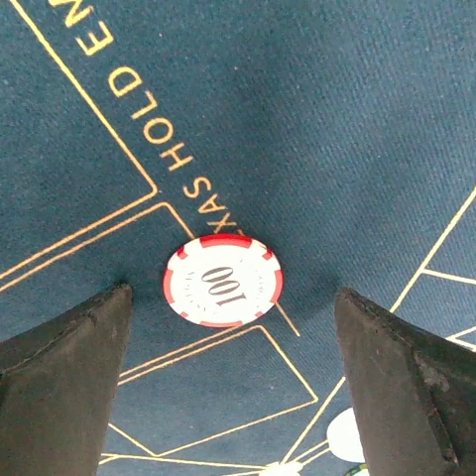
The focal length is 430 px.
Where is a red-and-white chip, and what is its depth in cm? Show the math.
Position in the image: (222, 280)
Edges: (164, 280), (283, 280)
Size in the image = 283 - 164 = 119 px
True size ≈ 3.9 cm
Distance from the camera = focal length × true size / size in the image = 430 × 3.9 / 119 = 14.1 cm
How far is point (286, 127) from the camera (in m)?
0.12
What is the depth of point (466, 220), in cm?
13.9
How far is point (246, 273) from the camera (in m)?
0.14
